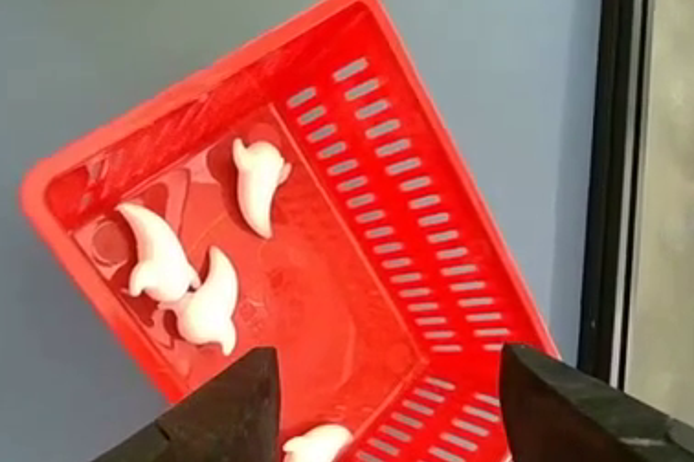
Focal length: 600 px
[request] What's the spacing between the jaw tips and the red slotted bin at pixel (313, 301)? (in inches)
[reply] 4.4in.
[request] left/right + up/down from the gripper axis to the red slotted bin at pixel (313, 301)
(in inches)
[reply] 0.6in left, then 1.1in down.
